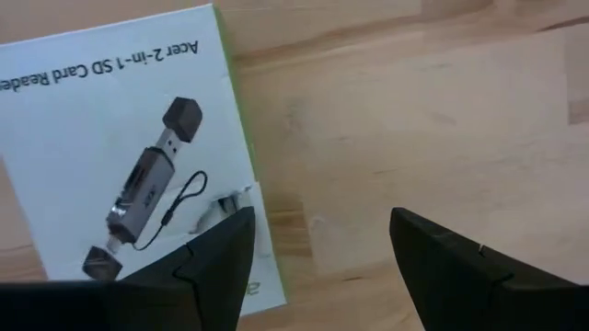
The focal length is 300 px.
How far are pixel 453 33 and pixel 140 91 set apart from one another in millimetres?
129

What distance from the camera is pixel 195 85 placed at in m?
0.106

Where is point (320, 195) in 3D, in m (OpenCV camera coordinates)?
(0.011, 0.012, 0.135)

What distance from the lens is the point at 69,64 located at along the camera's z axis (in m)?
0.101

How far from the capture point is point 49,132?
104 mm

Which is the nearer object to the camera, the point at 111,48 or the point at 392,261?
the point at 111,48

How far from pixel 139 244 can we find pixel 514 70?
6.99 inches

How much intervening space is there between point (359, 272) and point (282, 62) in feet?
0.338

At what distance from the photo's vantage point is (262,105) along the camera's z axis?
125mm

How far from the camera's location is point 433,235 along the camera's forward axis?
3.15 inches

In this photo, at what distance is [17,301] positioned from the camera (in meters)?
0.035

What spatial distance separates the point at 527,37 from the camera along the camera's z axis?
5.21 inches

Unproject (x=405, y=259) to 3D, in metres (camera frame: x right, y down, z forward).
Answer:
(0.034, 0.029, 0.094)

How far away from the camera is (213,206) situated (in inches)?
4.52

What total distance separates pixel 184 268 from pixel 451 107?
0.128 m

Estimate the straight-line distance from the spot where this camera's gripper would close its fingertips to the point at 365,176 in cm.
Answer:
3.7

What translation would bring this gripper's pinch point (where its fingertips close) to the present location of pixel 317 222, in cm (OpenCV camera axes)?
(-0.1, 0.6, 2.7)

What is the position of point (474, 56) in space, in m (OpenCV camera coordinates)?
(0.079, -0.050, 0.131)

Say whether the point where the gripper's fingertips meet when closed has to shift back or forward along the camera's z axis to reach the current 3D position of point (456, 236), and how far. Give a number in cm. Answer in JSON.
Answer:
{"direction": "back", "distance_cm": 3.0}

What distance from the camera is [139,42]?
10.2 centimetres

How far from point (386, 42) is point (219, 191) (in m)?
0.092

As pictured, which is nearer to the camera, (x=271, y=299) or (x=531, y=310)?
(x=531, y=310)

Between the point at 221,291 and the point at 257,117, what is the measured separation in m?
0.075

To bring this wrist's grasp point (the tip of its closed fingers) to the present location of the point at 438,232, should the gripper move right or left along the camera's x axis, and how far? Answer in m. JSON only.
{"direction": "right", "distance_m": 0.030}

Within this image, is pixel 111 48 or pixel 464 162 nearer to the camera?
pixel 111 48

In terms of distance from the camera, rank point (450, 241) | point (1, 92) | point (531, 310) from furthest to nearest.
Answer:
point (1, 92) > point (450, 241) > point (531, 310)

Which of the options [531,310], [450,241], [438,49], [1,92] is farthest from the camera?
[438,49]
